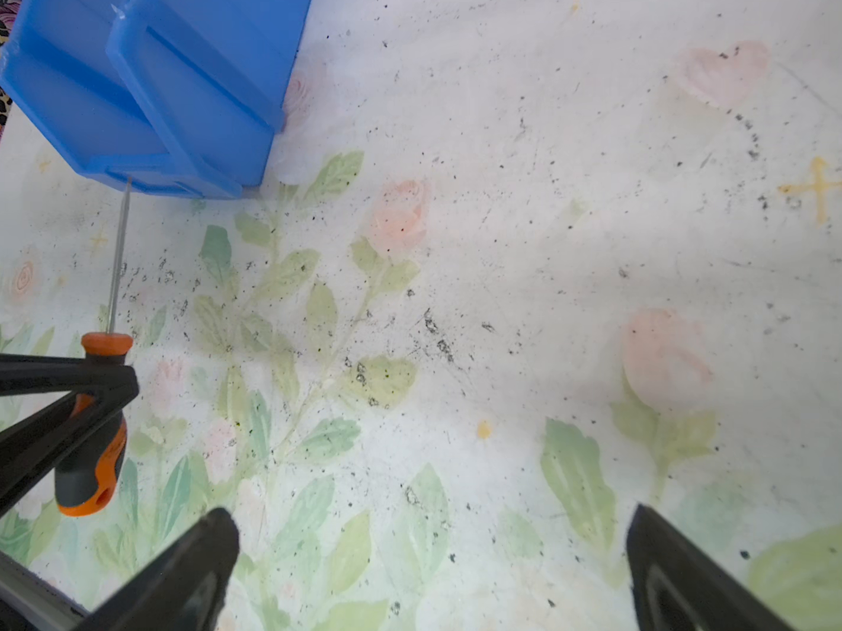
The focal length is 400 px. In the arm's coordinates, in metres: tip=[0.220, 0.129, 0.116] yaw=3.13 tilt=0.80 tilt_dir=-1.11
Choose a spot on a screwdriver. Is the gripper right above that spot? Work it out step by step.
Screwdriver: pixel (86, 472)
Spot straight below the gripper: (523, 461)
Offset right in the image ≈ -0.177 m
Offset up in the image ≈ -0.002 m
Image right, in the arm's axes = (cos(yaw), sin(yaw)) = (cos(3.13), sin(3.13)) = (-1.000, 0.012)
Image up, in the arm's axes = (-sin(yaw), cos(yaw)) = (-0.012, -1.000)
Move = offset right × image right + offset up × image up = -0.177 × (-1.000, 0.012) + (-0.002) × (-0.012, -1.000) = (0.177, 0.000) m
New position = tip + move = (0.220, 0.129) + (0.177, 0.000) = (0.397, 0.129) m
Length of the move = √(0.177² + 0.000²) = 0.177 m
Lined up (within 0.02 m)? 0.177 ≥ 0.02, so no
